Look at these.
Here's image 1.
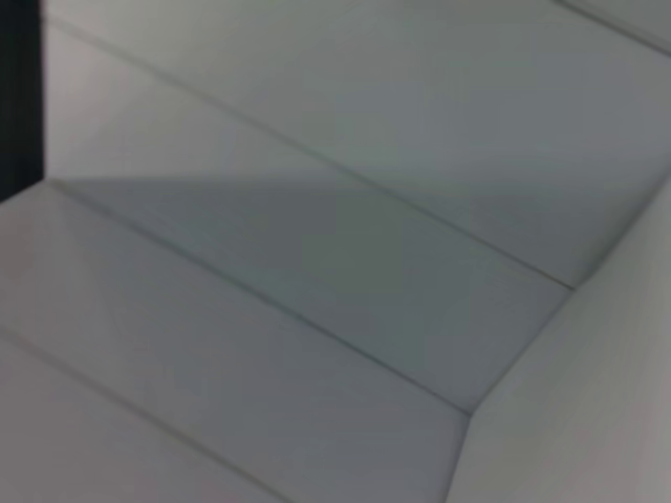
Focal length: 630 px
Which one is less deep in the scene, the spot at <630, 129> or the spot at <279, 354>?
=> the spot at <630, 129>
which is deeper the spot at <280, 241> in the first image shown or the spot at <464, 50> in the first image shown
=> the spot at <280, 241> in the first image shown
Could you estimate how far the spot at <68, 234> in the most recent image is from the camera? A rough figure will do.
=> approx. 48 inches
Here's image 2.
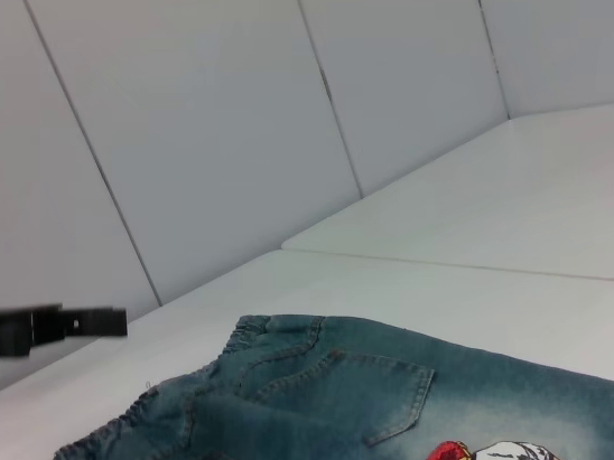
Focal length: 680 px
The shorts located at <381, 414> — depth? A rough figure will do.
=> approx. 19 inches
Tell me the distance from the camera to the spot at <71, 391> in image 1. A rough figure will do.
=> approx. 40 inches
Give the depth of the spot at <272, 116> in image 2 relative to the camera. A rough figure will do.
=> approx. 41 inches
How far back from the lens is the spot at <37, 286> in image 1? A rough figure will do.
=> approx. 45 inches
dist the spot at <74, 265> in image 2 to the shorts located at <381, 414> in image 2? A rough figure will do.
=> approx. 22 inches
